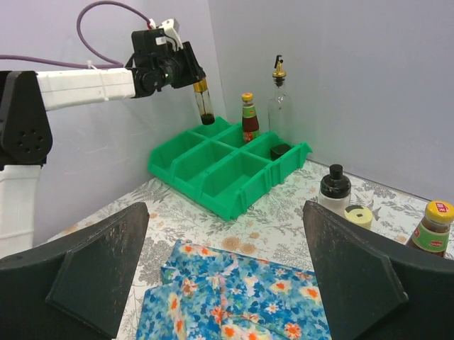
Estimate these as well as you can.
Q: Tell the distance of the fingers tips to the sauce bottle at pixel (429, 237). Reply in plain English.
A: Roughly 36.3 cm.
